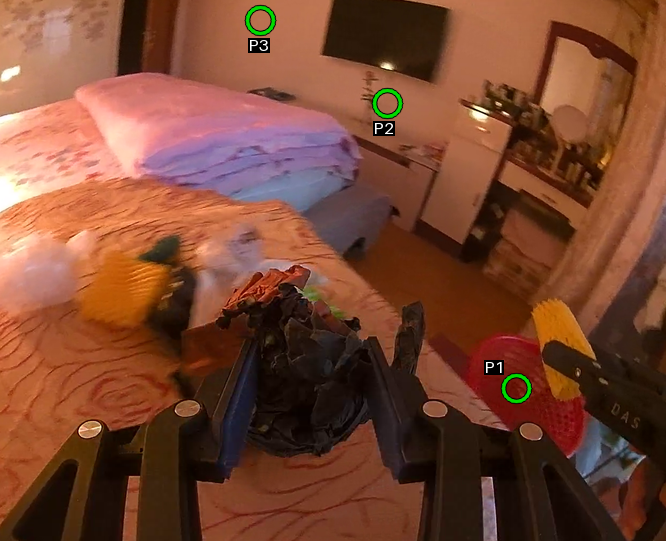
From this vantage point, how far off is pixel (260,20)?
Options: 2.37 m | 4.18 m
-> 2.37 m
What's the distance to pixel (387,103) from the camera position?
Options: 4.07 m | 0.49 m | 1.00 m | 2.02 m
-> 2.02 m
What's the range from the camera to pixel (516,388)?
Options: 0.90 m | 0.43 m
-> 0.43 m
